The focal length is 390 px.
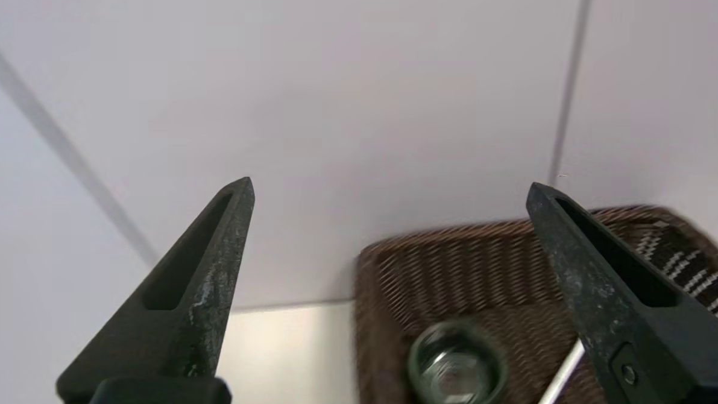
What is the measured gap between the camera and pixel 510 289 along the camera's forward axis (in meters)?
0.39

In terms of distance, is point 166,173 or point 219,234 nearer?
point 219,234

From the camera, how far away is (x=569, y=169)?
1.104ft

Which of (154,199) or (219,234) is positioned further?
(154,199)

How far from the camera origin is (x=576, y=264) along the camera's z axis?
0.10m

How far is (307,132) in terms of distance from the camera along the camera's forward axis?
1.037ft

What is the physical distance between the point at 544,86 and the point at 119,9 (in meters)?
0.30

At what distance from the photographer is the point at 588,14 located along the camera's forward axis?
0.26m

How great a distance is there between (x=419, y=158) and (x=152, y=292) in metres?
0.27

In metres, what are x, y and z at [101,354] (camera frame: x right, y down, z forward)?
(-0.043, 0.026, 0.065)

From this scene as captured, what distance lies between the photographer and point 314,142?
1.053ft

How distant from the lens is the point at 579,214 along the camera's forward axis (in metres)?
0.10

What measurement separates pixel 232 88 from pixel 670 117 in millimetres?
342

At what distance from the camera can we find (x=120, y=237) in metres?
0.40

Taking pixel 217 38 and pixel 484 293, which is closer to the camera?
pixel 217 38

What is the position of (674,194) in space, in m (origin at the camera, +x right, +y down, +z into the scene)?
(0.291, -0.007, 0.353)

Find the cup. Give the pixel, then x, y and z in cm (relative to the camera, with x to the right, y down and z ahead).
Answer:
(457,372), at (9.0, 15.6, 35.3)

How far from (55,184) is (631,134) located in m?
0.51
